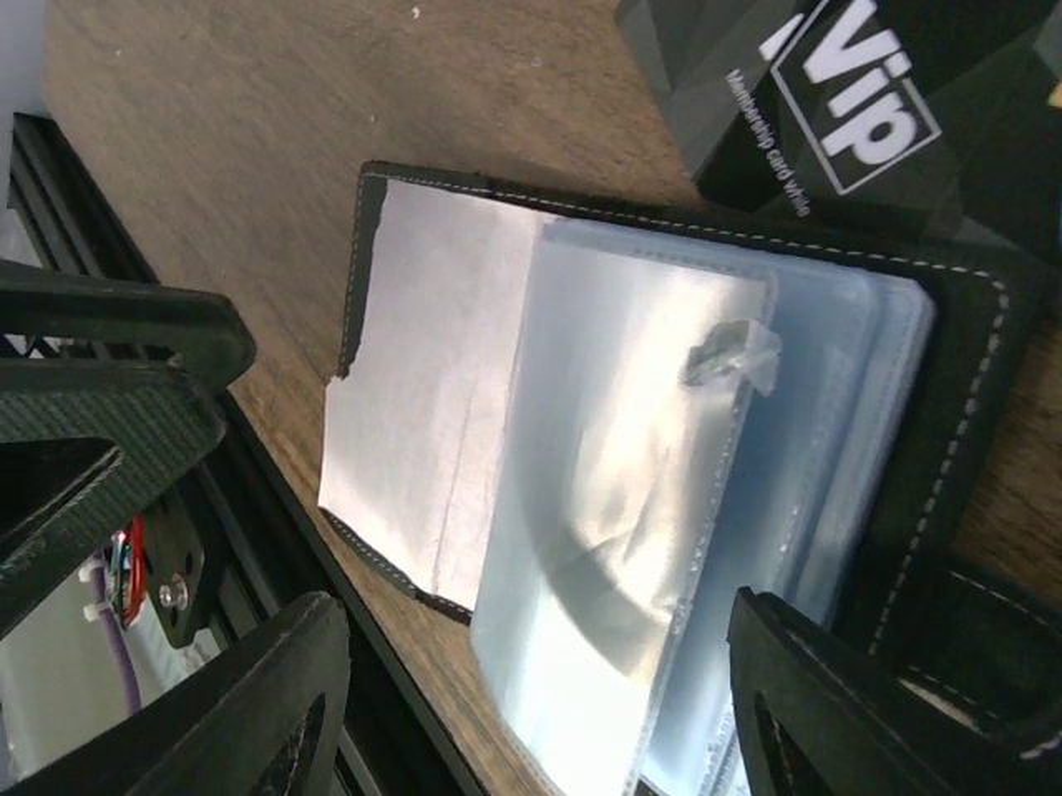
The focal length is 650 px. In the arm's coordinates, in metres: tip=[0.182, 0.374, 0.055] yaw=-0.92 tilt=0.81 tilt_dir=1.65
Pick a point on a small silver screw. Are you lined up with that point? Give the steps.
Small silver screw: at (171, 592)
Spot straight below the gripper: (598, 605)
Error right in the image ≈ -0.228 m
Error up in the image ≈ -0.055 m, after correcting for the viewing angle (in raw pixels, the point is above the landing spot)
Image right, in the arm's axes = (cos(yaw), sin(yaw)) = (cos(-0.92), sin(-0.92)) = (0.606, -0.796)
Image up, in the arm's axes = (-sin(yaw), cos(yaw)) = (0.796, 0.606)
Move = error right × image right + error up × image up = -0.228 × (0.606, -0.796) + (-0.055) × (0.796, 0.606) = (-0.182, 0.148) m
New position = tip + move = (0.182, 0.374) + (-0.182, 0.148) = (0.000, 0.522) m
Length of the move = √((-0.182)² + 0.148²) = 0.235 m
Lined up (within 0.02 m)? 0.235 ≥ 0.02, so no
